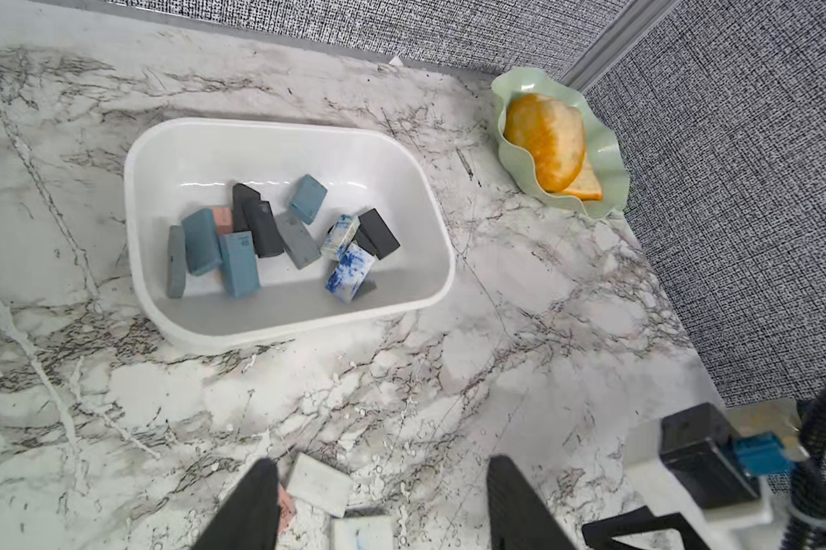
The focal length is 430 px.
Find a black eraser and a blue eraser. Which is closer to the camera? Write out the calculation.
Black eraser: at (373, 228), depth ≈ 40.7 cm
Blue eraser: at (203, 251), depth ≈ 31.7 cm
Comparison: 31.7 < 40.7
Closer: blue eraser
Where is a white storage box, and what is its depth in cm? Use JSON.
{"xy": [186, 164], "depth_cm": 33.6}
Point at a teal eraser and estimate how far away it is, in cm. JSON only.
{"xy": [241, 278], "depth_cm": 32.0}
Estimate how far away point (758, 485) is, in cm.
18.7
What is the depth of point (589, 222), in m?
0.594
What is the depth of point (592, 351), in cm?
48.5
